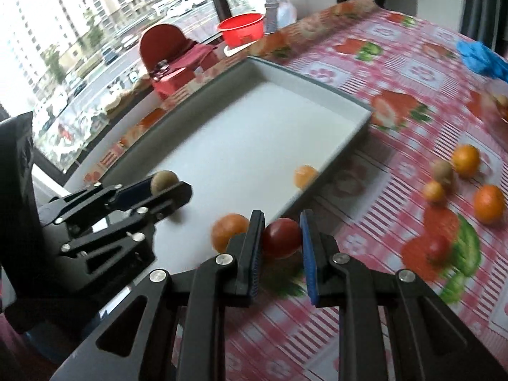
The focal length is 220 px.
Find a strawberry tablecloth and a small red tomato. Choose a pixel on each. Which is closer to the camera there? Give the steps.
Strawberry tablecloth: at (411, 118), depth ≈ 23.3 cm
Small red tomato: at (282, 237), depth ≈ 10.4 cm
Comparison: 10.4 < 23.3
Closer: small red tomato
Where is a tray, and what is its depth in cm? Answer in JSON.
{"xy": [250, 132], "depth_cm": 25.6}
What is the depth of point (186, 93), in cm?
29.4
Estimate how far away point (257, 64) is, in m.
0.301
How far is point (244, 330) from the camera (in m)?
0.140
